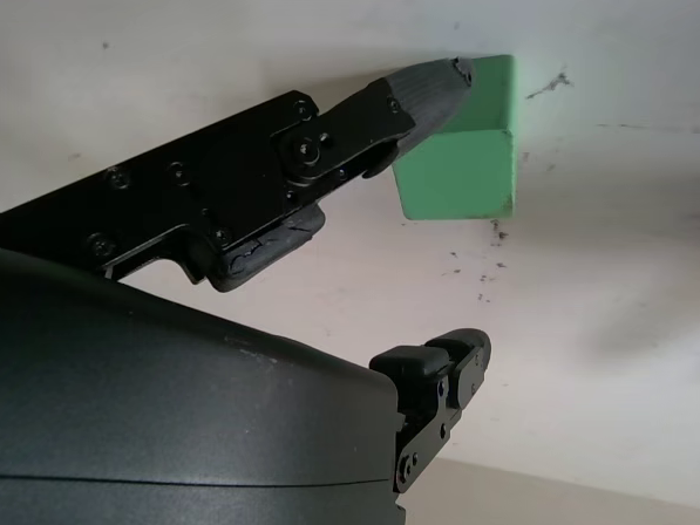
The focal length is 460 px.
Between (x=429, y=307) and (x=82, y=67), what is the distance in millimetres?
270

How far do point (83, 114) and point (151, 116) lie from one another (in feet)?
0.157

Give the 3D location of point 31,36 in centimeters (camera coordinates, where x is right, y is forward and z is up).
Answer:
(-16.3, 23.8, 11.5)

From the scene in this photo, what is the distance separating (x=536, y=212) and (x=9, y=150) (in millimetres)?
349

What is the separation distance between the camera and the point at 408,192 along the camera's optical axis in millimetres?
195

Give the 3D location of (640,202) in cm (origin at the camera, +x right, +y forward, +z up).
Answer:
(14.7, 22.8, 3.1)

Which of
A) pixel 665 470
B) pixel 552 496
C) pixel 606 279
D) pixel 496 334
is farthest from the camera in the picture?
pixel 552 496

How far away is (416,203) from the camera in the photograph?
0.197 meters

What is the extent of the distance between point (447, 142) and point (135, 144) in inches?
8.07

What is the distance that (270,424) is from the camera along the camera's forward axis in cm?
7.0

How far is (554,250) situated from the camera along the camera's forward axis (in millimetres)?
272

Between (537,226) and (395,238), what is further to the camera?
(395,238)

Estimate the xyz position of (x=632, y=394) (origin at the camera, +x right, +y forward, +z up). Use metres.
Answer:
(0.245, 0.390, -0.114)

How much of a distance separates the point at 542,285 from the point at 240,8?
0.778ft

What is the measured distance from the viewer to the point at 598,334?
331mm

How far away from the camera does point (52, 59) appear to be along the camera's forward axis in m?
0.246

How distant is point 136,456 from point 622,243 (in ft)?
0.883

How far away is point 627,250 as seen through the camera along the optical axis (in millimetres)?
257

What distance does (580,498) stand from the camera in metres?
0.655

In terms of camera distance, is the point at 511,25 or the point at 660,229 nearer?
the point at 511,25

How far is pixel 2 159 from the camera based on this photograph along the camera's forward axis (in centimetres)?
33.3

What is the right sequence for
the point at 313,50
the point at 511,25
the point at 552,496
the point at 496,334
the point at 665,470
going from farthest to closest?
the point at 552,496, the point at 665,470, the point at 496,334, the point at 313,50, the point at 511,25

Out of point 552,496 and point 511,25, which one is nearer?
point 511,25
